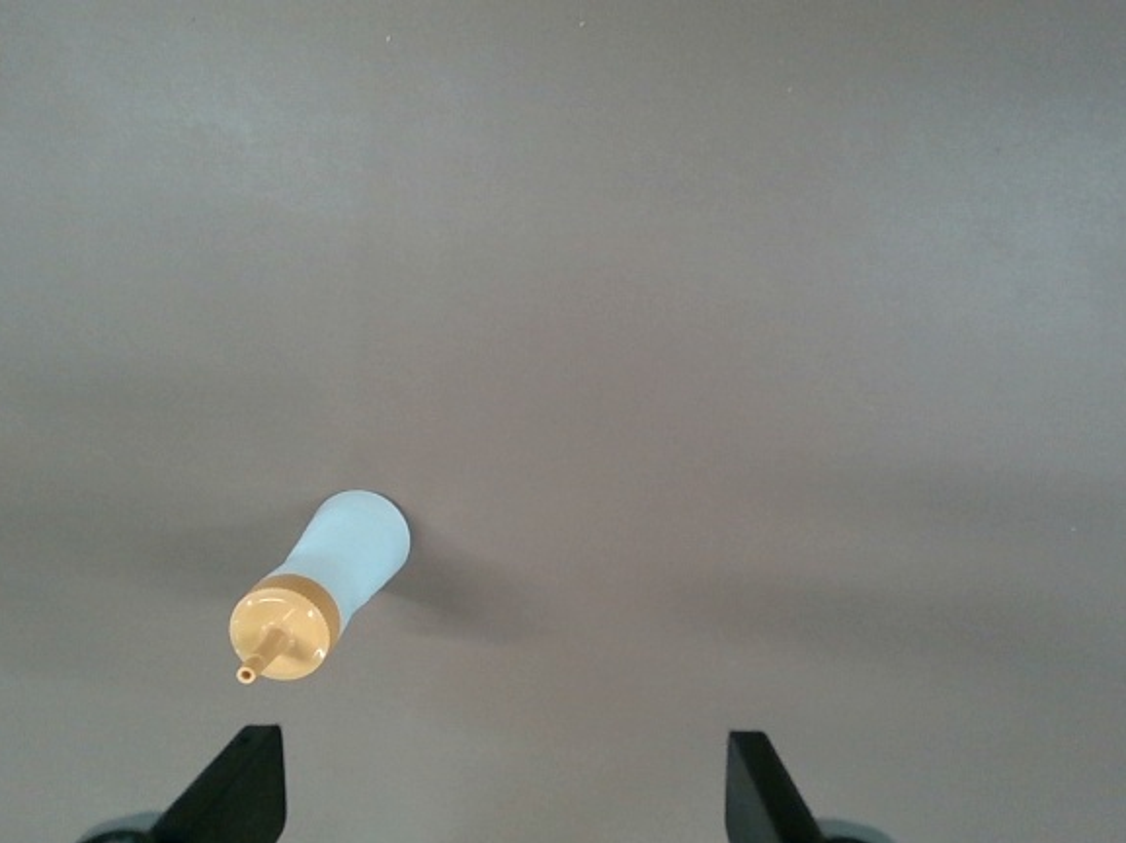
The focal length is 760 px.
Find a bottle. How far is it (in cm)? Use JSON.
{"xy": [289, 619], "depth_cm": 37.8}
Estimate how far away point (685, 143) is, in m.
0.462
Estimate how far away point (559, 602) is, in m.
0.544
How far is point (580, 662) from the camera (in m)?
0.556
